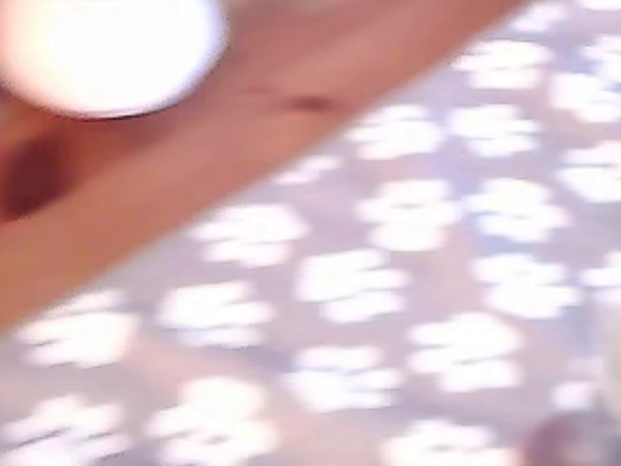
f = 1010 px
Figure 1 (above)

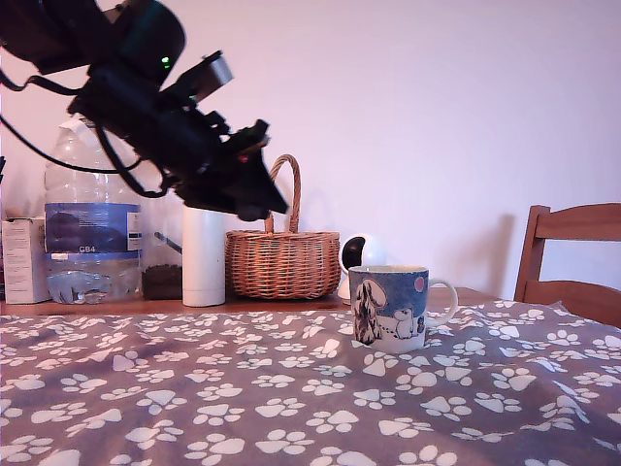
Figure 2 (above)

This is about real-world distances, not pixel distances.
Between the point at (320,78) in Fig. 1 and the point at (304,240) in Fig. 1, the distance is 9.4 centimeters.
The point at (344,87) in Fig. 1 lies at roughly 42.4 centimeters from the camera.
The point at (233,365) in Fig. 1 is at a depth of 32.0 centimeters.
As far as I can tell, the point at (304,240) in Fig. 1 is 36.0 centimeters from the camera.
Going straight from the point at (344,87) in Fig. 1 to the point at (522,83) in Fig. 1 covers 7.4 centimeters.
